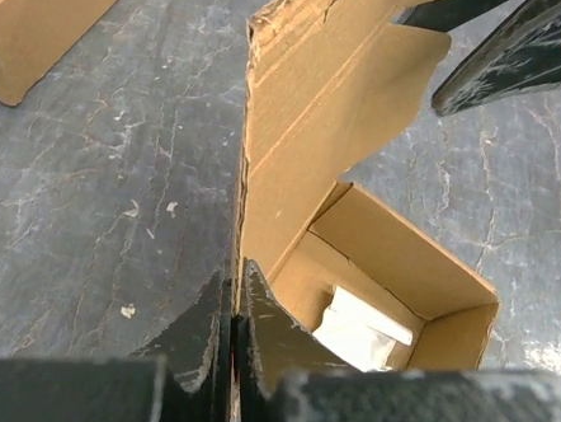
**What depth would a depth sensor at the camera report for point (x=145, y=65)? Measure in metres. A rough figure will do. Number only.**
0.36

**need distance point (x=165, y=89) to point (x=144, y=29)
Measure in metres. A rough figure will do. Number only.**
0.06

**Distance of point (x=328, y=318) from the lens? Measure in metres. A rough figure will do. Number only.**
0.30

**Depth-wise, how much farther is point (x=165, y=89) than point (x=165, y=406)? Measure in metres. A rough figure will do. Number only.**
0.32

**Between point (x=552, y=71) and point (x=56, y=240), which is at greater depth?**
point (x=56, y=240)

